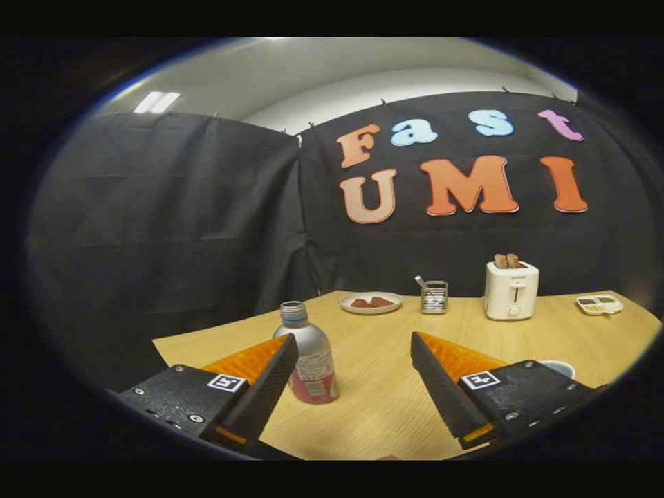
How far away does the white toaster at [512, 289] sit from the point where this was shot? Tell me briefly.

Looks like 16.9 inches.

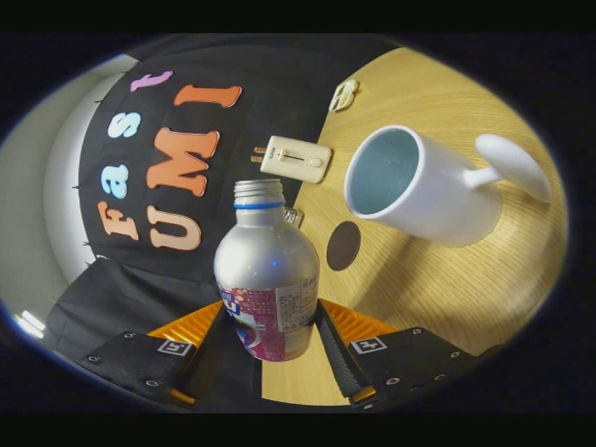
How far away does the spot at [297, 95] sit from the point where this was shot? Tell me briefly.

Looks like 26.7 inches.

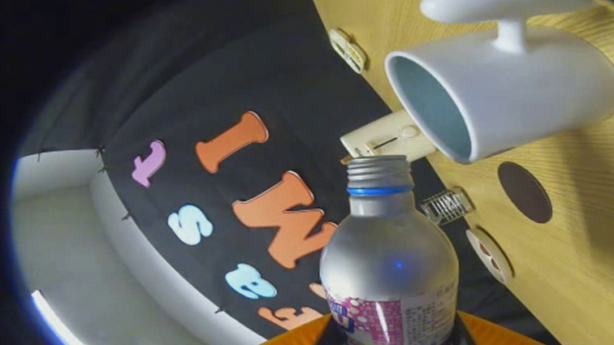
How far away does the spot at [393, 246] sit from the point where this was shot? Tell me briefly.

Looks like 3.7 inches.

